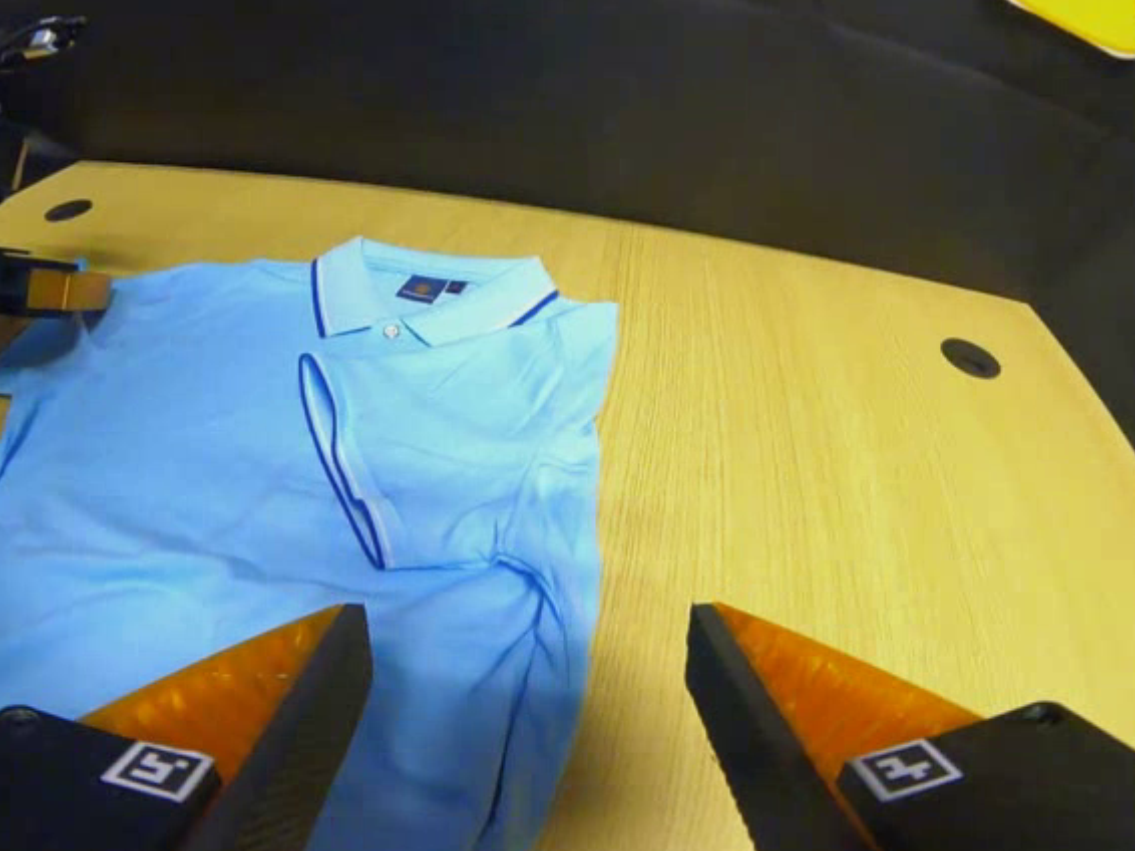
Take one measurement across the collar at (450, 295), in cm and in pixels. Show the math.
True size: about 16.6 cm
Endpoints: (312, 284), (550, 303)
Size in the image = sqrt((550 - 312)^2 + (303 - 284)^2) = 239 px
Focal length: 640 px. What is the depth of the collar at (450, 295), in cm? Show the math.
Depth = focal length * true size / size in the image = 640 * 16.6 / 239 = 44.5 cm
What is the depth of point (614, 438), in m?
0.34
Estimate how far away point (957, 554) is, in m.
0.27
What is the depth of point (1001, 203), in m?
0.45
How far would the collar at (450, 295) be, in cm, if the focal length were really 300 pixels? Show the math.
Depth = focal length * true size / size in the image = 300 * 16.6 / 239 = 20.8 cm
